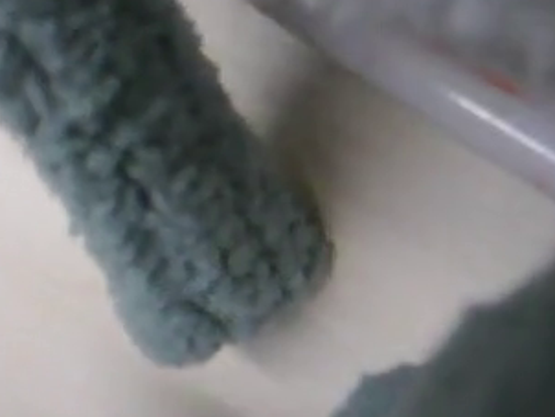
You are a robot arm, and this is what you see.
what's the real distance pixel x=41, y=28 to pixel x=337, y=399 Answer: 3.0 in
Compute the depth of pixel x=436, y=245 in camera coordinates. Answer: 5.1 in
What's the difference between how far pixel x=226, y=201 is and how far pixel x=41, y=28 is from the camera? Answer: 1.0 in
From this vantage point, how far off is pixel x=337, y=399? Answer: 5.4 in
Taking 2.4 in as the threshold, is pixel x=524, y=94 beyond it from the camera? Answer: yep
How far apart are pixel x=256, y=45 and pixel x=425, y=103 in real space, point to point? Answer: 1.2 in
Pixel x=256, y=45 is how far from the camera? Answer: 5.6 in
